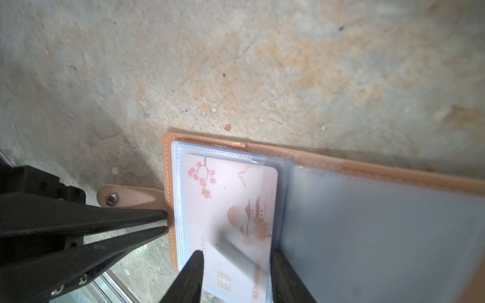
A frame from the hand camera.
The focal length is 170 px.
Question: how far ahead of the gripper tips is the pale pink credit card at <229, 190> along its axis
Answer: I'd say 0.017 m.

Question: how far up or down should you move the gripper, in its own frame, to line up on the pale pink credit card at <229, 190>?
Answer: Go 0.031 m up.

